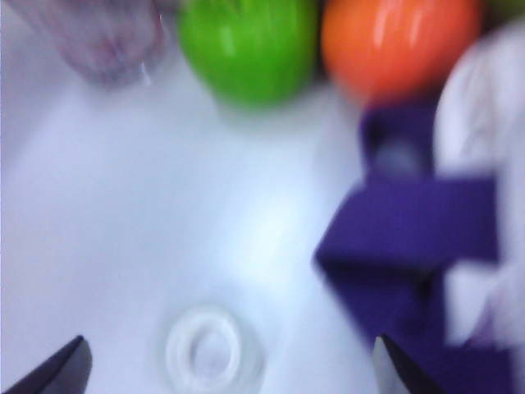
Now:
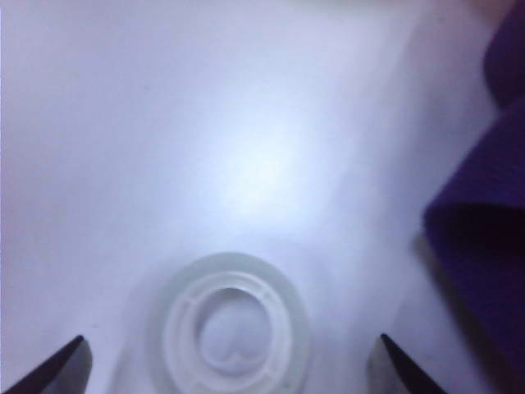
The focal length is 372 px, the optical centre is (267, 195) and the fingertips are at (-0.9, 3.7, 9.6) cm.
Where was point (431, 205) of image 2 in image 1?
[317, 252]
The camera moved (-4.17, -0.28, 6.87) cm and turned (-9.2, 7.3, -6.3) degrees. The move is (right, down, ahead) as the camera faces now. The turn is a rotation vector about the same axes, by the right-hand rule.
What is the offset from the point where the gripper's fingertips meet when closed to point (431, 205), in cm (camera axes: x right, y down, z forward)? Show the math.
In image 1: (317, 252)
Lens distortion: small
Corrected for the turn = (317, 252) rotated by (9.2, -7.3, 6.3) degrees = (266, 194)
Shift in x = 266 - 431 = -165 px
Pixels from centre = 266 - 267 = -1 px
Depth = (focal length × move right - pixels from centre × move ahead) / shift = (372 × (-4.17) - (-1) × 6.87) / (-165) = (-1551.24 - (-6.87)) / (-165) = -1544.37 / (-165) = 9.4 cm
Right of the camera = (x - centre x) × depth / focal length = (431 - 267) × 9.4 / 372 = 4.1 cm
Down from the camera = (y - centre y) × depth / focal length = (205 - 195) × 9.4 / 372 = 0.3 cm
Offset = (right, down, depth) - fingertips = (4.1, 0.3, 9.4) - (-0.9, 3.7, 9.6) = (5.0, -3.4, -0.2) cm
Is that point where the fingertips would close? no
